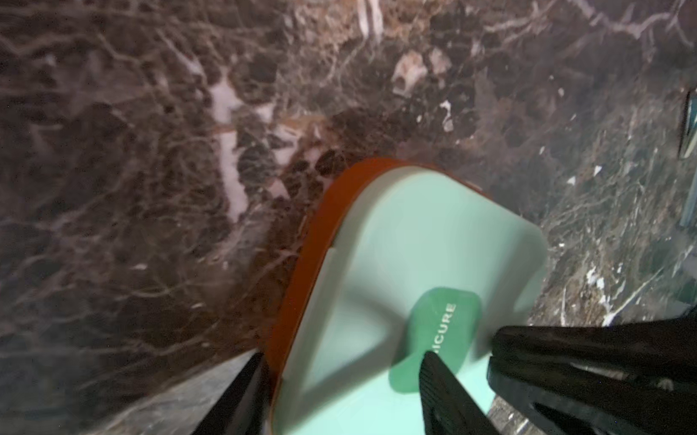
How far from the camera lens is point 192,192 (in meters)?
0.083

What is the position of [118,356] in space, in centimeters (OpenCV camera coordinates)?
(-6.9, 3.9, 8.5)

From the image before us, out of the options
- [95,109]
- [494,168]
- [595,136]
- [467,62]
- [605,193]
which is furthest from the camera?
[605,193]

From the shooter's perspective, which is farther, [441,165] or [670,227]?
[670,227]

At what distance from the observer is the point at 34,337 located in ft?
0.244

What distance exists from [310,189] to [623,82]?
0.692ft

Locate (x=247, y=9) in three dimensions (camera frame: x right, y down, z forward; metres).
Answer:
(-0.028, -0.055, 0.077)

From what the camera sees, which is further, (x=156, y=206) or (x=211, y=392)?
(x=211, y=392)

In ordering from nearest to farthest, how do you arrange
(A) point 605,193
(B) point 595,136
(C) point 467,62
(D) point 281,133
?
(D) point 281,133 < (C) point 467,62 < (B) point 595,136 < (A) point 605,193

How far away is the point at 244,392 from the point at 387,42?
0.366 feet

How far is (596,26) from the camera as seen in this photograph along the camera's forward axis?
0.150 m

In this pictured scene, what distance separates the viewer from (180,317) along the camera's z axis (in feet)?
0.296

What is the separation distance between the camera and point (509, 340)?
11.6 cm

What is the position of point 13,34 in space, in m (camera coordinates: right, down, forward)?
(-0.073, -0.037, 0.059)

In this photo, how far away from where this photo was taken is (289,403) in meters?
0.084

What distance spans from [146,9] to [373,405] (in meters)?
0.128

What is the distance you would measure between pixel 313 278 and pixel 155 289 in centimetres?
4.7

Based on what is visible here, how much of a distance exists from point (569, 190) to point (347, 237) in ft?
0.555

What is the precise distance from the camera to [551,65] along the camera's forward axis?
141 millimetres

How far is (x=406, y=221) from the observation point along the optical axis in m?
0.086

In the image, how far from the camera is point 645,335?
0.312 feet

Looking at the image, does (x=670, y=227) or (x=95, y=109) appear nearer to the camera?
(x=95, y=109)

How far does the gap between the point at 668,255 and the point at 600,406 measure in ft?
1.045
